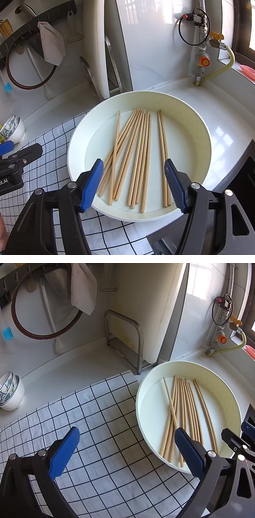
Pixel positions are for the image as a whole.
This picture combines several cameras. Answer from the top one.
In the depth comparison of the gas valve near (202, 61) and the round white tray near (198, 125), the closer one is the round white tray.
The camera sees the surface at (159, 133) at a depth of 27.7 cm.
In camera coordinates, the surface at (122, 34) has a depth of 22.1 cm.
